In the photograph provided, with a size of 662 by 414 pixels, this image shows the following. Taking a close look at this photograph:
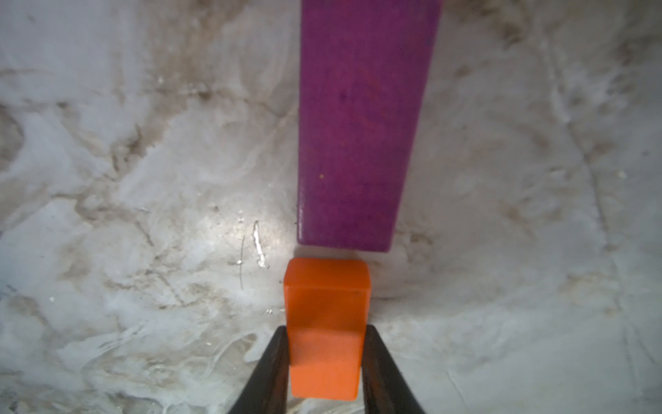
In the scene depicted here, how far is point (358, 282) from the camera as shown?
0.08 m

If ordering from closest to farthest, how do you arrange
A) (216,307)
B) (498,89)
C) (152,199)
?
(498,89) → (152,199) → (216,307)

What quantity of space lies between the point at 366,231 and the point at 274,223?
3.5 cm

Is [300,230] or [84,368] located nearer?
[300,230]

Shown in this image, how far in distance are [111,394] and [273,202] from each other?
168mm

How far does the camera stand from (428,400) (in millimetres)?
122

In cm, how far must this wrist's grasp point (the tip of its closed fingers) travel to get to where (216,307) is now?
5.2

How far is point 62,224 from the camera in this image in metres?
0.09

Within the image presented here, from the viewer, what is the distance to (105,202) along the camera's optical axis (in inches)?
3.39

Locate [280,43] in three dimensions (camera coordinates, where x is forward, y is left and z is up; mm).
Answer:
(62, 12, 40)

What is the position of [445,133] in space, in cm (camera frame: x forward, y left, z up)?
(6.9, -3.5, 2.0)

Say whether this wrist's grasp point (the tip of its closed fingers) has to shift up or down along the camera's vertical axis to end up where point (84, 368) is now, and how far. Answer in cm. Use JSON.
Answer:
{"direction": "down", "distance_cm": 3.6}

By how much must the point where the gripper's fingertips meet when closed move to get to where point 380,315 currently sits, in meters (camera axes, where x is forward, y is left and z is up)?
(0.004, -0.023, 0.007)

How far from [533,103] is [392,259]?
0.06 metres

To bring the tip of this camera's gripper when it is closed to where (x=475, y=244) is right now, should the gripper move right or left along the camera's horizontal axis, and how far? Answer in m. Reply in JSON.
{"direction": "right", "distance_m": 0.053}

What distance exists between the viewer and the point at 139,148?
0.08m

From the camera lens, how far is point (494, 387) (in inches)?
4.49

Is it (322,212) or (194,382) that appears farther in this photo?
(194,382)

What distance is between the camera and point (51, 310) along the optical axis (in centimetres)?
11.3

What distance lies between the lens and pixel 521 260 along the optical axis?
0.275ft

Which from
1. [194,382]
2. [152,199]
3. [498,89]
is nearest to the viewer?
[498,89]

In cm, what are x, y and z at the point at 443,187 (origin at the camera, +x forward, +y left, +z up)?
(7.5, -3.8, 0.5)

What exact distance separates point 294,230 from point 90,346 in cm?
13.5

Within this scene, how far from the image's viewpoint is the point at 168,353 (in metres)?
0.12

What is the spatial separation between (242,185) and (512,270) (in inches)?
4.04

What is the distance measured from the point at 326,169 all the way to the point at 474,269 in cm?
6.9
